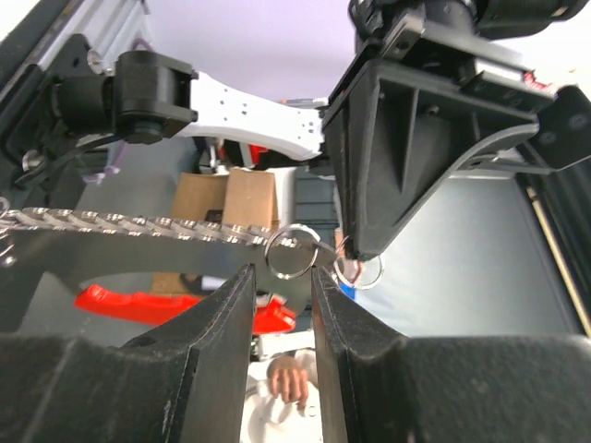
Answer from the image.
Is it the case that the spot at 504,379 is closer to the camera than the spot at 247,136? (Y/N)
Y
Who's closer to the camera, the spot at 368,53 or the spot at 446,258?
spot at 368,53
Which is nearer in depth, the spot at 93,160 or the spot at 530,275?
spot at 93,160
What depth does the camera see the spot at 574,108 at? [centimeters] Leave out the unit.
19.8
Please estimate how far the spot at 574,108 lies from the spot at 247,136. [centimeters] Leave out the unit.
33.0
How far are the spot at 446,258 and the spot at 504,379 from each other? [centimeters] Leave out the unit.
284.8
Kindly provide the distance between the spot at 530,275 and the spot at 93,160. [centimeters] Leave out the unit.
284.4
